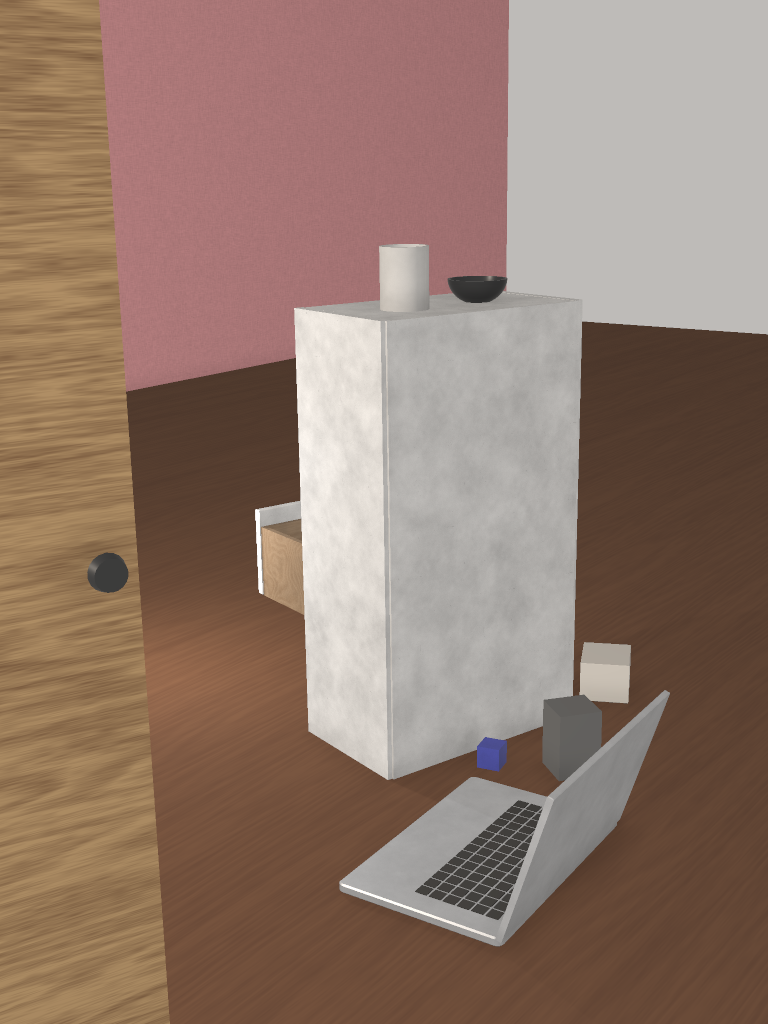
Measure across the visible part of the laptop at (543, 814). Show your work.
Actual size ≈ 38.7 cm
Edge pixels: (415, 917), (657, 724)
Size in the image = √((657 − 415)² + (917 − 724)²) = 310 px
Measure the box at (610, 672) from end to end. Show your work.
Actual size ≈ 7.8 cm
Edge pixels: (580, 671), (629, 674)
Size in the image = √((629 − 580)² + (674 − 671)²) = 49 px
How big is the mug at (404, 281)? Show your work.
Actual size ≈ 8.9 cm
Edge pixels: (404, 244), (404, 311)
Size in the image = 311 − 244 = 67 px
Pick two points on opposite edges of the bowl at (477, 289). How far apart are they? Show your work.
Actual size ≈ 7.5 cm
Edge pixels: (450, 289), (503, 289)
Size in the image = 503 − 450 = 53 px
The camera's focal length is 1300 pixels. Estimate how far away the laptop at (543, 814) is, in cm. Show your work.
Depth = focal length × actual size / size in the image = 1300 × 38.7 / 310 = 162.3 cm
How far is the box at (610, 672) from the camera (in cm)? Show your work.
Depth = focal length × actual size / size in the image = 1300 × 7.8 / 49 = 206.9 cm
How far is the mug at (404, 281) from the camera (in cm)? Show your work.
Depth = focal length × actual size / size in the image = 1300 × 8.9 / 67 = 172.7 cm
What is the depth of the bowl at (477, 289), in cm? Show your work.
Depth = focal length × actual size / size in the image = 1300 × 7.5 / 53 = 184.0 cm
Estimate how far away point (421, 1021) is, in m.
1.32
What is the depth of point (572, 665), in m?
2.01
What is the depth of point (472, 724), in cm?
190.4
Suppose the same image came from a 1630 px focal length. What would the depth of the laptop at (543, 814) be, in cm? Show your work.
Depth = focal length × actual size / size in the image = 1630 × 38.7 / 310 = 203.5 cm
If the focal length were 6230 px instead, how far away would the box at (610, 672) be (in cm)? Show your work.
Depth = focal length × actual size / size in the image = 6230 × 7.8 / 49 = 991.7 cm
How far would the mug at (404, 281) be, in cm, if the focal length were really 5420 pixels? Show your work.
Depth = focal length × actual size / size in the image = 5420 × 8.9 / 67 = 720.0 cm
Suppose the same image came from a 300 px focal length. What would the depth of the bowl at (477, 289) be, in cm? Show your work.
Depth = focal length × actual size / size in the image = 300 × 7.5 / 53 = 42.5 cm
